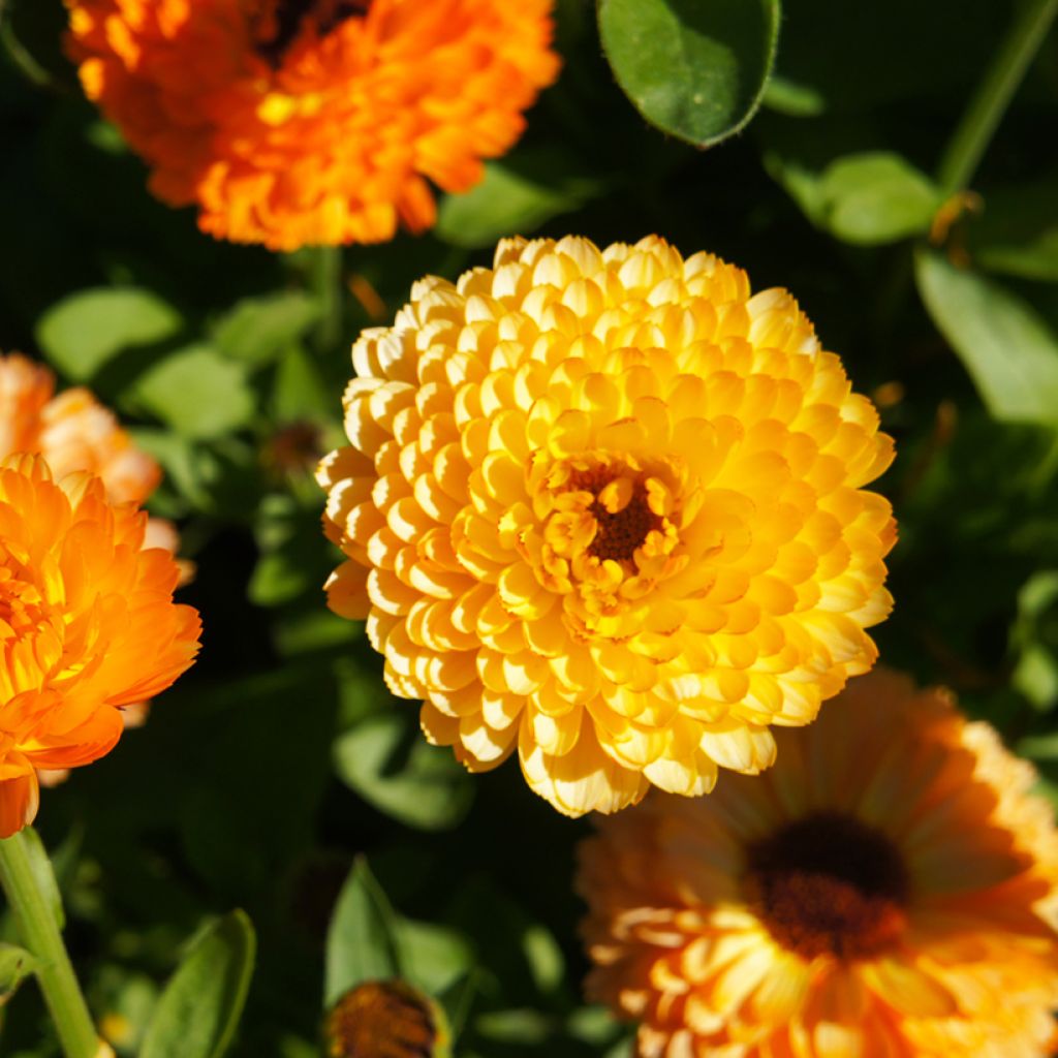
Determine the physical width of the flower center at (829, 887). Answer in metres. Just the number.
0.018
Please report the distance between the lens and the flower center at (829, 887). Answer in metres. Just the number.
0.227
